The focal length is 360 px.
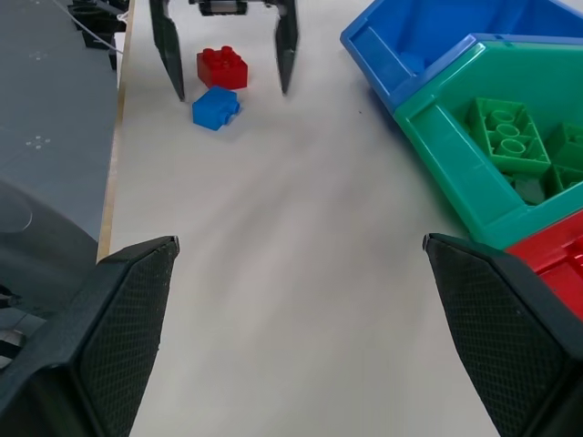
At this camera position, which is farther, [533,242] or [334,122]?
[334,122]

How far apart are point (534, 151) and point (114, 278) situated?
23.3 centimetres

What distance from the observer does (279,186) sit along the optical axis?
0.774ft

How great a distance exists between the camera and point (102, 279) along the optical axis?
69 mm

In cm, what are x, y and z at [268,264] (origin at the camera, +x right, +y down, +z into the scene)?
(-1.0, 2.5, 19.4)

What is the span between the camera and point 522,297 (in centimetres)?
6.5

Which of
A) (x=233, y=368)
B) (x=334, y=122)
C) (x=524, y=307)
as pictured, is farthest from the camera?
(x=334, y=122)

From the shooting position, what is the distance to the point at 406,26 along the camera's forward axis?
31.3 cm

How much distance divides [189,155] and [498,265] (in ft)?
0.70

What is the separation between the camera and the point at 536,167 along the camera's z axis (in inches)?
7.92

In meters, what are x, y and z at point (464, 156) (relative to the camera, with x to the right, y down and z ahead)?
(0.101, -0.035, 0.205)

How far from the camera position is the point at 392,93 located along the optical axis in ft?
0.83

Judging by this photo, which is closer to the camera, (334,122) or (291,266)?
(291,266)

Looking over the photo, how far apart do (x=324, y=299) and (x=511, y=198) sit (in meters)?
0.11

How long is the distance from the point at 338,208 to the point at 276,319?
0.277 ft

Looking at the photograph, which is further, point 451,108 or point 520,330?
point 451,108

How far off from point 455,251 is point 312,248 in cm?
12.0

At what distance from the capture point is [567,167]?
238mm

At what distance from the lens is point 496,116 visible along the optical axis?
232 mm

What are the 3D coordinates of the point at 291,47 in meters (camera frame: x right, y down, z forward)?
(0.003, -0.120, 0.256)

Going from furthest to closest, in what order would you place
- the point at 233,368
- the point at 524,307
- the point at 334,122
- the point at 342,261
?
the point at 334,122 > the point at 342,261 > the point at 233,368 > the point at 524,307

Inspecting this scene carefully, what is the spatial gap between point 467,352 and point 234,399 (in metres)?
0.10

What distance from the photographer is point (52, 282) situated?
37.0 cm
